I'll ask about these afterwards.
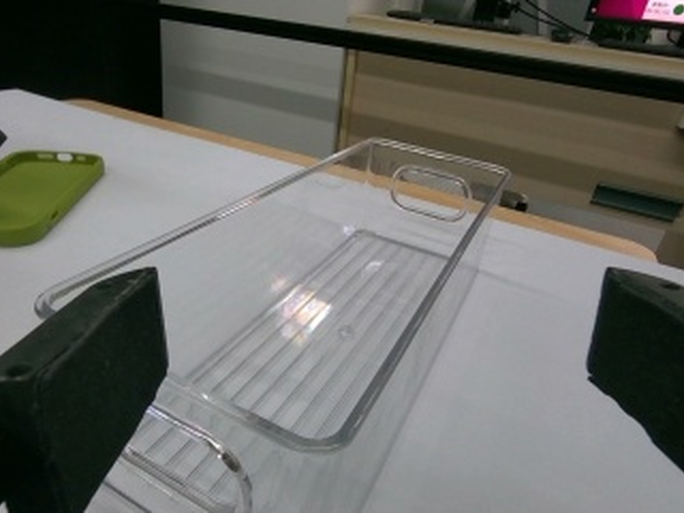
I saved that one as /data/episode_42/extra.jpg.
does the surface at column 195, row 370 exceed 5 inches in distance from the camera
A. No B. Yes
B
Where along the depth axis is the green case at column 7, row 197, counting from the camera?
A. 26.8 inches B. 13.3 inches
B
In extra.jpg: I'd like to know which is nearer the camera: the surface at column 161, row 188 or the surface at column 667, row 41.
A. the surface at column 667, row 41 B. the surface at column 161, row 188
B
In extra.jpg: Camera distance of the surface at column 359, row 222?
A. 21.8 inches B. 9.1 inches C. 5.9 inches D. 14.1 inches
D
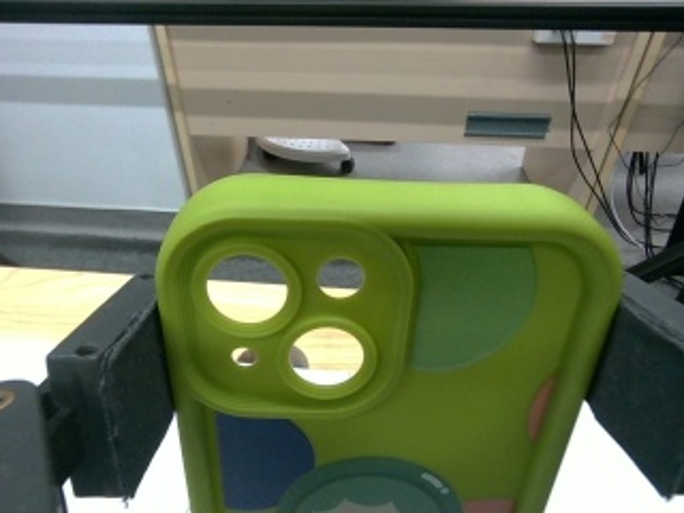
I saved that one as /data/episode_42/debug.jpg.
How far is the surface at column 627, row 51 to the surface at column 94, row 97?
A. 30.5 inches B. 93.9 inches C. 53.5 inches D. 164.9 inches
C
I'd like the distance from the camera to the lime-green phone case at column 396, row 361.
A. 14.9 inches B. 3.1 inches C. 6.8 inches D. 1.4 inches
B
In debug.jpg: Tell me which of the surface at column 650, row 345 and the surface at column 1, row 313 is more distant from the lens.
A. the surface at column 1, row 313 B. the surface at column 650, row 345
A
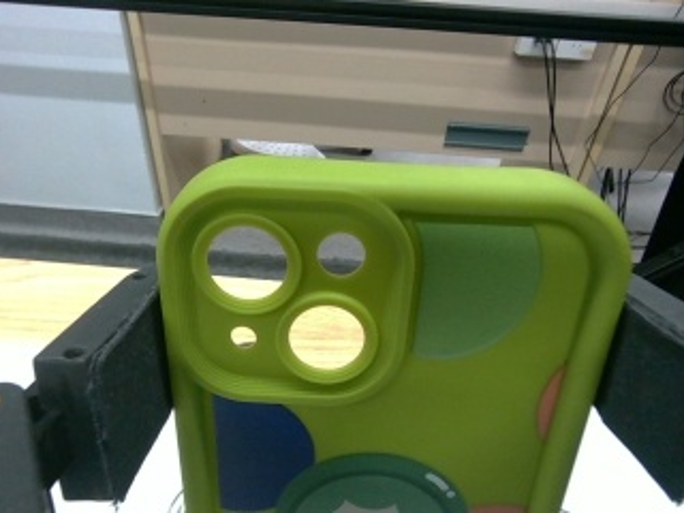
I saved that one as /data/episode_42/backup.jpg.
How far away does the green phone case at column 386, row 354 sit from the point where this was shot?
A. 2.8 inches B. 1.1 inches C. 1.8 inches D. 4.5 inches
A
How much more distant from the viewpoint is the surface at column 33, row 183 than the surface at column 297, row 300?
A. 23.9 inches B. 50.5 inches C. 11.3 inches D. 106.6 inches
B
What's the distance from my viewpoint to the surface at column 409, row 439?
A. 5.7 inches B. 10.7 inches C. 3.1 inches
C
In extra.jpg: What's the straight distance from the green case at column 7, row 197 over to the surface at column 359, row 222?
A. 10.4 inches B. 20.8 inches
A
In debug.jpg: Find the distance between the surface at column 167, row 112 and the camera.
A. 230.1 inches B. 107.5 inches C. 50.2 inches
C
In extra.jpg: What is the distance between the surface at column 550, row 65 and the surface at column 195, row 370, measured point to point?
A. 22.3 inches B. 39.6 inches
B
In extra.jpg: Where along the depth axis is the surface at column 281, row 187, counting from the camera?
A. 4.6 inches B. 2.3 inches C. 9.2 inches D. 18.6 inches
C
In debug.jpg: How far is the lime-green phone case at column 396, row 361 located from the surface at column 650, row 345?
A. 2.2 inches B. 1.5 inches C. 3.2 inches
B
